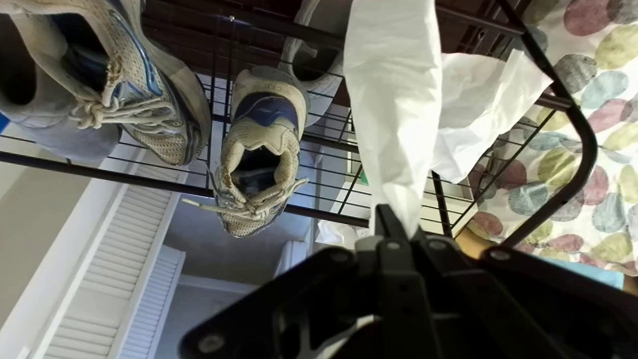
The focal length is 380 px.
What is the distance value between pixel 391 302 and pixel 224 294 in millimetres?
3208

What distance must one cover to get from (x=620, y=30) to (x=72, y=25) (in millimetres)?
1333

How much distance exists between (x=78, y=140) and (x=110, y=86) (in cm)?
15.0

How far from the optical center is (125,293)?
1.584 m

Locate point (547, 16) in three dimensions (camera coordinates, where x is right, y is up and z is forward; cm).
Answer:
(70.9, 50.7, 118.0)

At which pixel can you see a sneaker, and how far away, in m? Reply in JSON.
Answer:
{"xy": [264, 160], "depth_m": 0.446}

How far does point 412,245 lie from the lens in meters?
0.133

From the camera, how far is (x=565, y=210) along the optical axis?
51.83 inches

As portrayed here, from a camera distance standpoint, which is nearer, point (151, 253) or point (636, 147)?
point (636, 147)

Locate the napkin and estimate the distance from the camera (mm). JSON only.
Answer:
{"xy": [391, 88], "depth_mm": 165}

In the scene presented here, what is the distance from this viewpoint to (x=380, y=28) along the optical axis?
17.1 centimetres

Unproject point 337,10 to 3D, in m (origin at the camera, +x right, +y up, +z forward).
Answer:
(0.025, 0.224, 0.508)

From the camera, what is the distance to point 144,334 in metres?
2.330

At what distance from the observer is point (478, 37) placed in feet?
2.293

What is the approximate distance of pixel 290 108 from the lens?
402mm

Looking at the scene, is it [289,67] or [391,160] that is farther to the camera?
[289,67]

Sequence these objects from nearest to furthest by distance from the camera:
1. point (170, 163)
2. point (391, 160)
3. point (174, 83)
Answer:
1. point (391, 160)
2. point (174, 83)
3. point (170, 163)

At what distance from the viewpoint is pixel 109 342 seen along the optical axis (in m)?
1.488

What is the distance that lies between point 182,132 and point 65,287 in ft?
3.969
